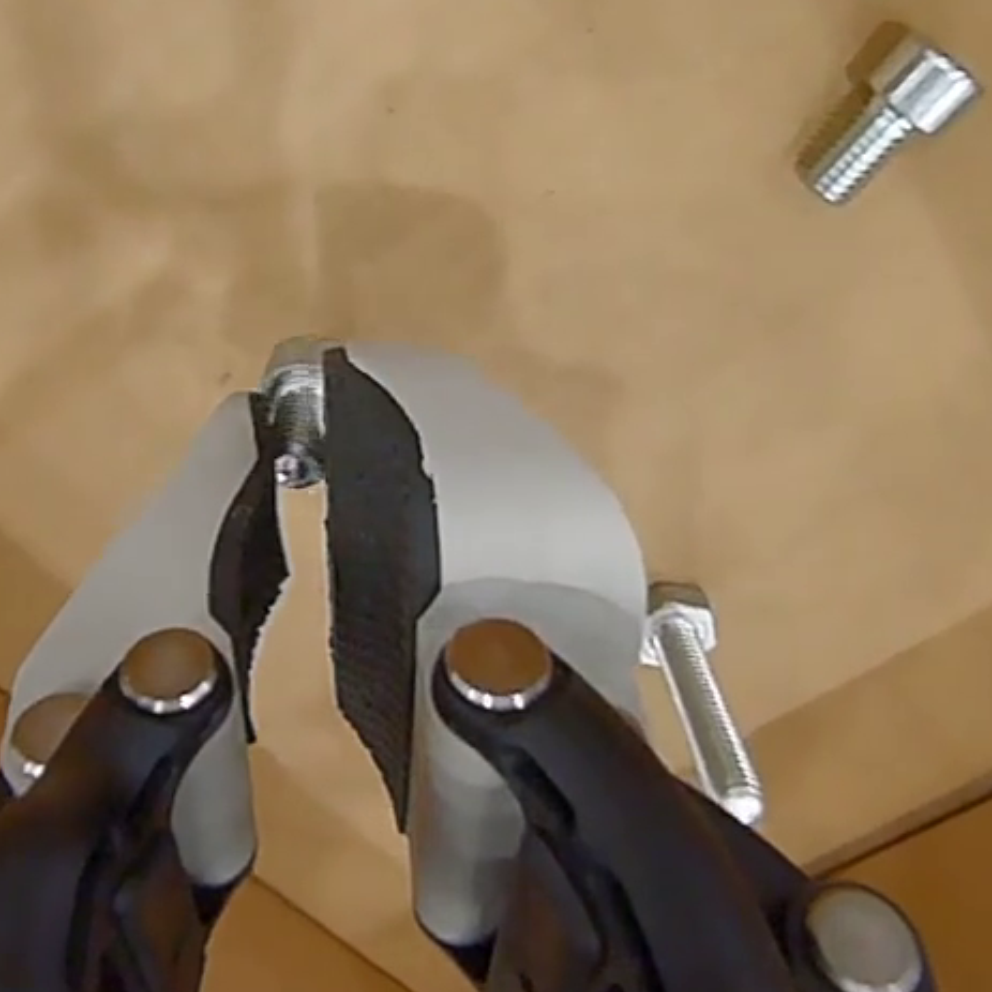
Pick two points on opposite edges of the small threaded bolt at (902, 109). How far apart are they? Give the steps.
Actual size ~ 2.2 cm
Endpoints: (825, 200), (948, 57)
Apparent size = sqrt((948 - 825)**2 + (200 - 57)**2) = 189 px
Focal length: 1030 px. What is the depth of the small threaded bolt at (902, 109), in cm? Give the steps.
Depth = focal length * actual size / apparent size = 1030 * 2.2 / 189 = 12.0 cm
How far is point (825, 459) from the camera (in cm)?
15.7
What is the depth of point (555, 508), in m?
0.10
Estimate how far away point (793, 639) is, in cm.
17.4
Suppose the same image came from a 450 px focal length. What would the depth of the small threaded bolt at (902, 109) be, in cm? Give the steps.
Depth = focal length * actual size / apparent size = 450 * 2.2 / 189 = 5.2 cm
